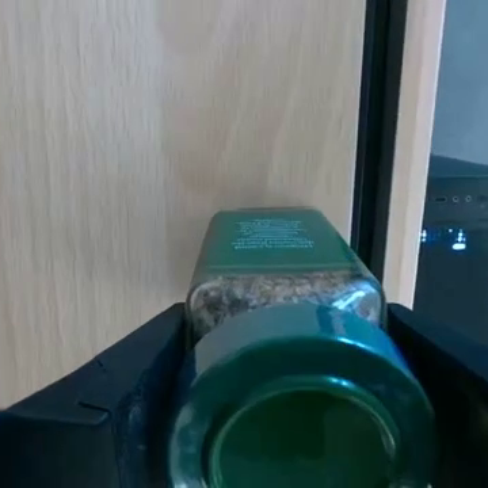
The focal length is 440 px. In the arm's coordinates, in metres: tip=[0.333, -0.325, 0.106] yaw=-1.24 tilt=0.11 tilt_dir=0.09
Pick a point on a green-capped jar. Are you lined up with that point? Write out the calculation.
Green-capped jar: pixel (289, 344)
Spot straight below the gripper: (290, 319)
Error right in the image: about -0.006 m
Error up in the image: about 0.015 m (as if seen from straight overhead; perspective puts the point's pixel below the landing spot)
Image right, in the arm's axes = (cos(yaw), sin(yaw)) = (cos(-1.24), sin(-1.24)) = (0.325, -0.946)
Image up, in the arm's axes = (-sin(yaw), cos(yaw)) = (0.946, 0.325)
Move = error right * image right + error up * image up = -0.006 * (0.325, -0.946) + 0.015 * (0.946, 0.325) = (0.012, 0.011) m
Goal = tip + move = (0.333, -0.325) + (0.012, 0.011) = (0.345, -0.314) m
Distance to move = sqrt(0.012^2 + 0.011^2) = 0.016 m
Lined up (within 0.02 m)? 0.016 < 0.02, so yes
